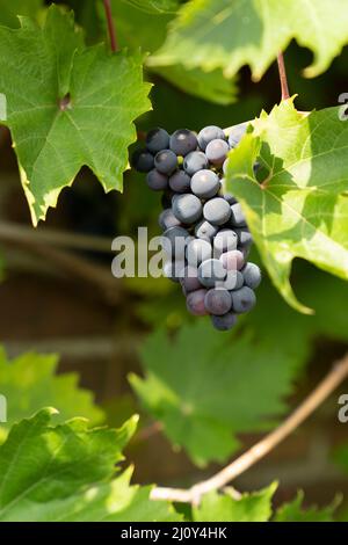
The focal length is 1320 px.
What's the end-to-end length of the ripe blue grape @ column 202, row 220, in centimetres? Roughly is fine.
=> around 11 cm
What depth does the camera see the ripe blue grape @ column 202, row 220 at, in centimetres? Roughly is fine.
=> around 72 cm
